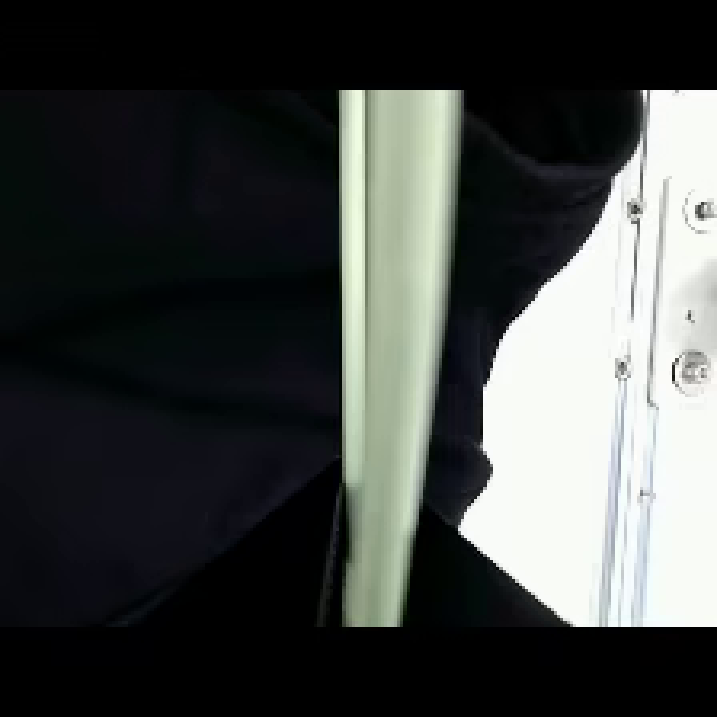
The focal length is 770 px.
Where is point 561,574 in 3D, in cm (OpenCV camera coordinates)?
(9.8, 8.8, 33.2)

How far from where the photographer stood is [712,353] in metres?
0.35

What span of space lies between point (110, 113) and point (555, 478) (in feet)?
0.74

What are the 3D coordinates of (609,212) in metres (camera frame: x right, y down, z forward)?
(0.119, -0.068, 0.332)

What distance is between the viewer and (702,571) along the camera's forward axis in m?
0.36

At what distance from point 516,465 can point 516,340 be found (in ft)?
0.17

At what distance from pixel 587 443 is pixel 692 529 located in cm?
7.4

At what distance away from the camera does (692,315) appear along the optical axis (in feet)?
1.14

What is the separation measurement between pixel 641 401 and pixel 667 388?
0.58 inches

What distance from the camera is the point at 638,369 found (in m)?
0.34

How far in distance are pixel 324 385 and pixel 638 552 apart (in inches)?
7.14

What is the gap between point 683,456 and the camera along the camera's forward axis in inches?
13.81

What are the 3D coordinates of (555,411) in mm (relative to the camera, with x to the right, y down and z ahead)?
(94, 17, 326)

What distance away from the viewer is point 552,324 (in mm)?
324

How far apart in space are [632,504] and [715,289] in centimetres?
10.5

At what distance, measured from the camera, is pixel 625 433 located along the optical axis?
0.34m

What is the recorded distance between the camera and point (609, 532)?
1.114 feet

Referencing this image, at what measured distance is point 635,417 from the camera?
0.34m
